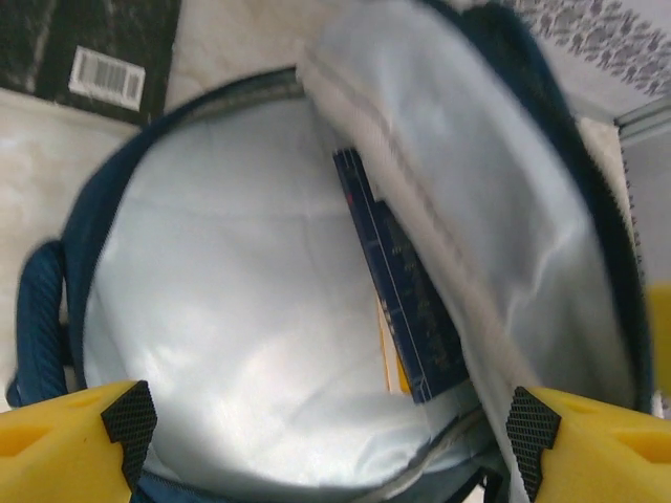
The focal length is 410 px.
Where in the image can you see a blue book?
(404, 304)

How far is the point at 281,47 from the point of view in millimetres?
339

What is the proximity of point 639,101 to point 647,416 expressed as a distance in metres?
0.709

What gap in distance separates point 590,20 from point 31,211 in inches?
22.16

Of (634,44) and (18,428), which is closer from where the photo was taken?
(18,428)

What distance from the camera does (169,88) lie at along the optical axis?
0.940 ft

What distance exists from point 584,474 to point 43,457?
0.086 metres

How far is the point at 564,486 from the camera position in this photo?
2.91 inches

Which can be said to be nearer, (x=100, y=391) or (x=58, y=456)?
(x=58, y=456)

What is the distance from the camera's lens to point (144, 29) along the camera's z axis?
0.271m

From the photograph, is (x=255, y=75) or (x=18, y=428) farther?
(x=255, y=75)

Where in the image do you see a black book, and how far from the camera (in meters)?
(93,51), 0.252 meters

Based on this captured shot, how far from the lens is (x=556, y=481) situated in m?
0.077

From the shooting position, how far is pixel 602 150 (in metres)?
0.610

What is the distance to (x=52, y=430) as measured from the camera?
6.8 cm

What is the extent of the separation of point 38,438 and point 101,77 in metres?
0.248

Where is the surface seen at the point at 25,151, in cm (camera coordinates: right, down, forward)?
(-17.7, -6.1, 23.8)

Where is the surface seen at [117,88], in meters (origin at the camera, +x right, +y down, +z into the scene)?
(-0.132, -0.104, 0.256)

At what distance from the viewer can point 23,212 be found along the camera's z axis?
0.233 m
